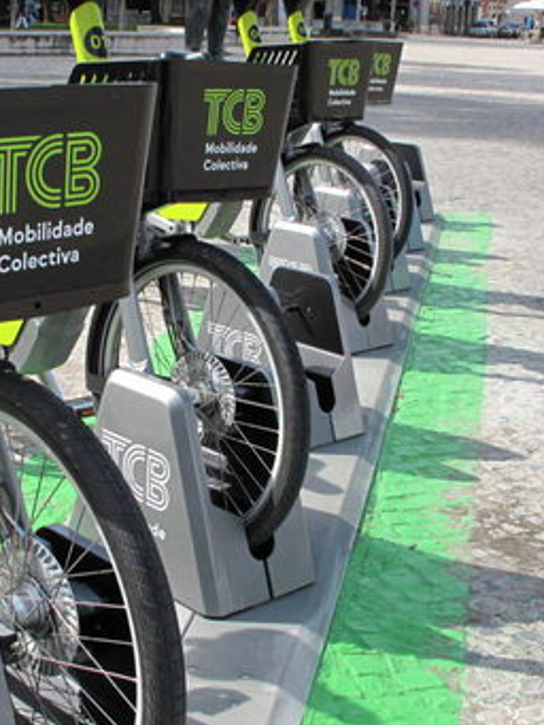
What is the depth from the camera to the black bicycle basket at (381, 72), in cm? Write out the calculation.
Opposite edges: (383, 38), (383, 105)
True size parallel to the image plane ≈ 33.2 cm
Size in pixels = 105 - 38 = 67 px
Focal length ≈ 1190 px
Depth = focal length * true size / size in pixels = 1190 * 33.2 / 67 = 589.7 cm
